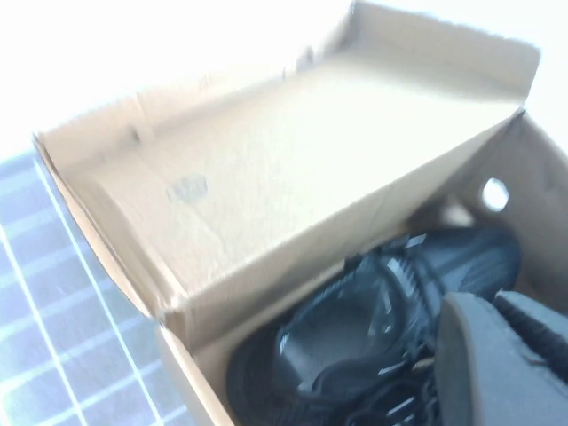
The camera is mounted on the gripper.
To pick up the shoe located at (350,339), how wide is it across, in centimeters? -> roughly 7.2 centimeters
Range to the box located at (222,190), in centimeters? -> roughly 36.7 centimeters
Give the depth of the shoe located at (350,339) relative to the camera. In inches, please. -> roughly 14.0 inches
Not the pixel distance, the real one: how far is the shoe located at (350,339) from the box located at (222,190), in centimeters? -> roughly 13.2 centimeters
